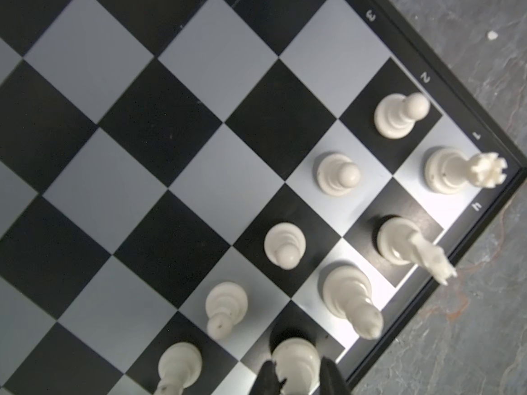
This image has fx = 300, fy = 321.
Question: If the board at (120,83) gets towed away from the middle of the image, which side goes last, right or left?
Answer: right

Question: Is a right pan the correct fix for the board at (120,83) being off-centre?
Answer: no

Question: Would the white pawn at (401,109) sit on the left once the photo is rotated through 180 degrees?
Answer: yes

